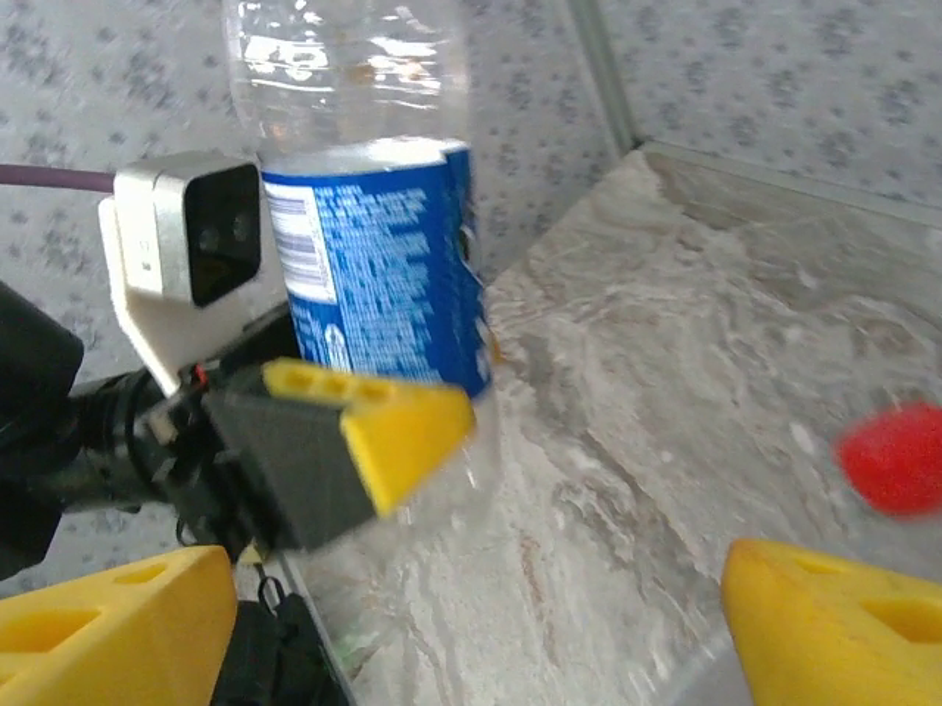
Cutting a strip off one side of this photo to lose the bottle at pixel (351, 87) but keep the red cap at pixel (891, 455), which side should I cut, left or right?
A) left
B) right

A

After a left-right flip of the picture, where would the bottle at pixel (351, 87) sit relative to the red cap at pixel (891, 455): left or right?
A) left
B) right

B

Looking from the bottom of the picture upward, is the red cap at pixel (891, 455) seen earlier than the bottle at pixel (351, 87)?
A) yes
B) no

A

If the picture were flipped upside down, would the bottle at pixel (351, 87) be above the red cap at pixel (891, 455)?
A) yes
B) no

B

